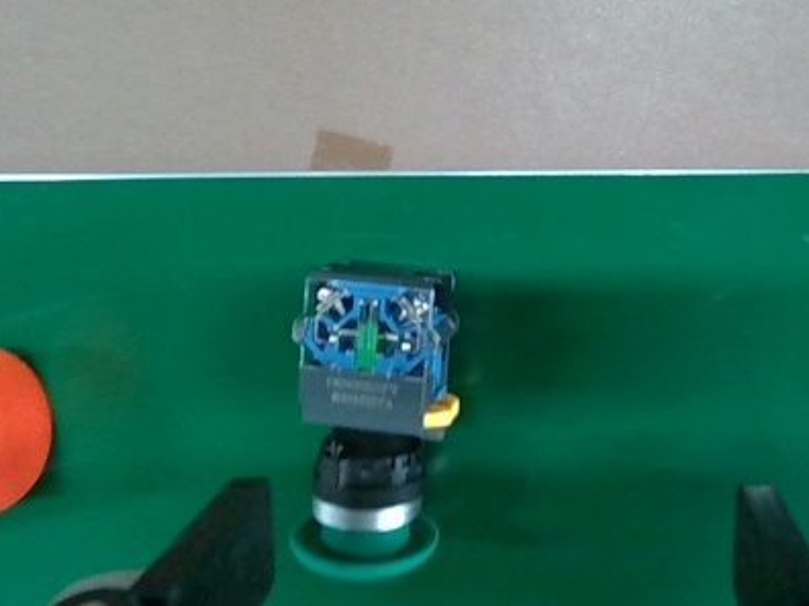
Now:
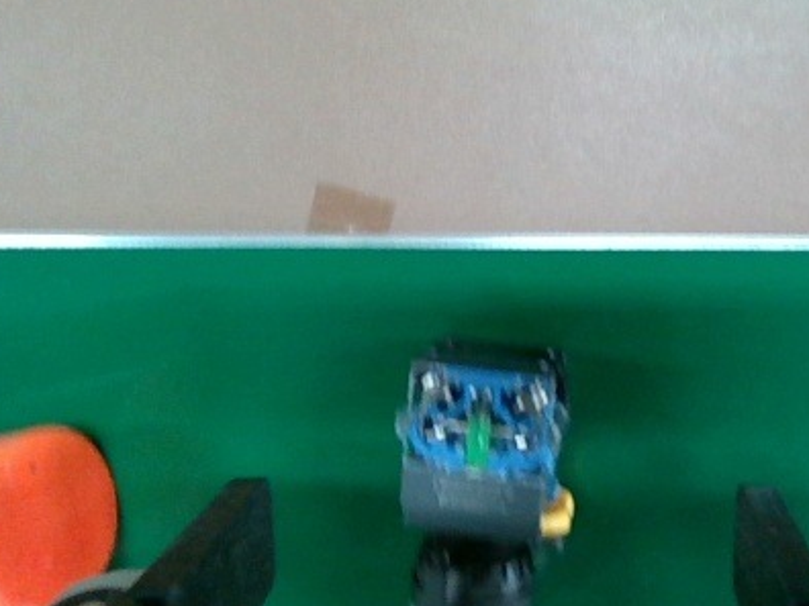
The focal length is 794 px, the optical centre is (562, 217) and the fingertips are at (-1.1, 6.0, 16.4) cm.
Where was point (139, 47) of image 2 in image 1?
[144, 1]
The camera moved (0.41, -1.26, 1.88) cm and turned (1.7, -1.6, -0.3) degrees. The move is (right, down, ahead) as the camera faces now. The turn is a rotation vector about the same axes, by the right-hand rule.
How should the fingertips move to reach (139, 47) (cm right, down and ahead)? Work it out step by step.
Same point in image 1: (144, 1)
Lens distortion: small
Corrected for the turn = (144, 1) rotated by (-1.7, 1.6, 0.3) degrees = (176, 27)
Parallax in x = 176 - 139 = 37 px
Pixels from centre = 176 - 562 = -386 px
Depth = (focal length * move right - pixels from centre * move ahead) / parallax = (794 * 0.41 - (-386) * 1.88) / 37 = (325.54 - (-725.68)) / 37 = 1051.22 / 37 = 28.4 cm
Right of the camera ≈ -15.3 cm
Down from the camera ≈ -6.2 cm
From the fingertips = (right, down, depth) - fingertips = (-15.3, -6.2, 28.4) - (-1.1, 6.0, 16.4) = (-14.2, -12.2, 12.0) cm
Would the fingertips close on that exact spot? no
